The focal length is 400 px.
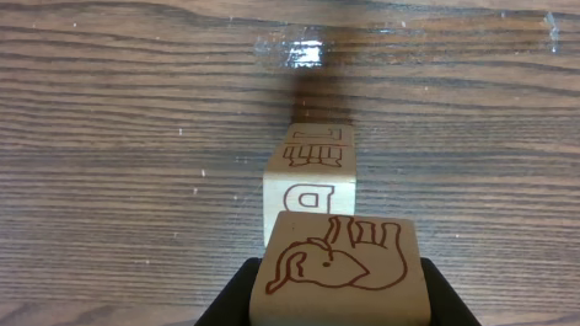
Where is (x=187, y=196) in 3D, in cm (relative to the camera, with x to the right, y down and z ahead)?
(-5.1, 1.6, 20.6)

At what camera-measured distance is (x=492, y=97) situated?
17.0 cm

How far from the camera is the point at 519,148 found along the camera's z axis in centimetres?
17.6

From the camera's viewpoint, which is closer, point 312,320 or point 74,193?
point 312,320

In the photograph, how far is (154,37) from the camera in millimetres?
181

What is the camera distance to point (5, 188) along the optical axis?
0.217 metres

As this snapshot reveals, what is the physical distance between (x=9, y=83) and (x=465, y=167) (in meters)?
0.218

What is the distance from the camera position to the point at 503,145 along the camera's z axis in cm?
17.6

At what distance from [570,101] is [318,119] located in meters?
0.114

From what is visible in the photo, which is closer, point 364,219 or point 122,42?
point 364,219

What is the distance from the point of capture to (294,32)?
172 millimetres

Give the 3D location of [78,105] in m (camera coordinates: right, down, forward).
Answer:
(-0.100, -0.028, 0.197)

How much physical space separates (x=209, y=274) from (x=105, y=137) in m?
0.088

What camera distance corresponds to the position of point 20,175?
21.4 cm

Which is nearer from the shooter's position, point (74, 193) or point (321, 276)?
point (321, 276)

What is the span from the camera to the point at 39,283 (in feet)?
0.774

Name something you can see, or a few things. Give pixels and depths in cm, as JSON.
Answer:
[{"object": "tower", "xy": [311, 178], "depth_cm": 12.8}, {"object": "elephant cube", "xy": [337, 268], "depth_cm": 8.0}]
